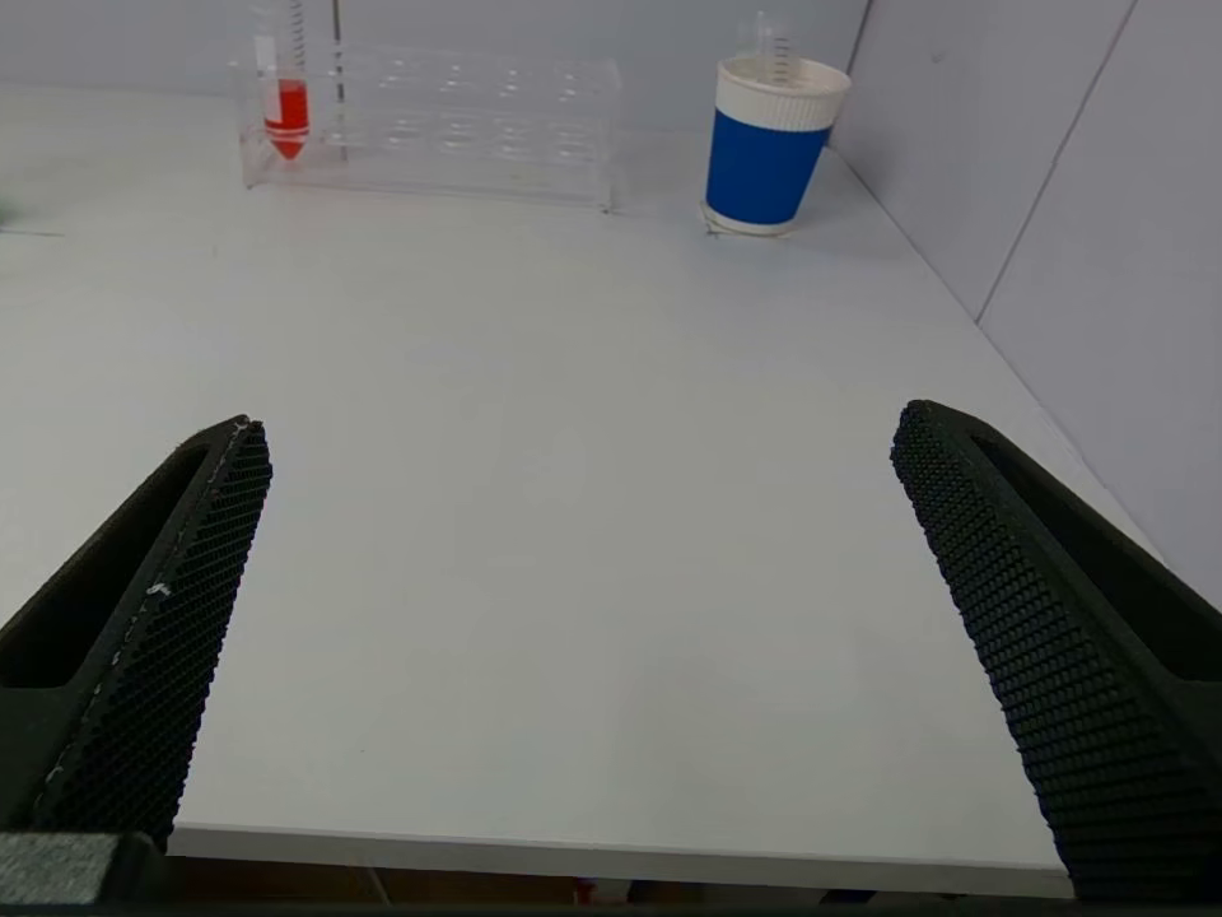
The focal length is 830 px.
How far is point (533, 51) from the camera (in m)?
0.640
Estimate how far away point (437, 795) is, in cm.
22.3
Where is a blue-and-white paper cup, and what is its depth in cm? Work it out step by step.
Position in the image: (774, 119)
Edges: (767, 235), (784, 85)
Apparent span = √((784 − 767)² + (235 − 85)²) = 151 px
Real span ≈ 8.9 cm
Distance from the camera = focal length × real span ÷ apparent span = 830 × 8.9 ÷ 151 = 48.9 cm
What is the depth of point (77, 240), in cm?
45.4
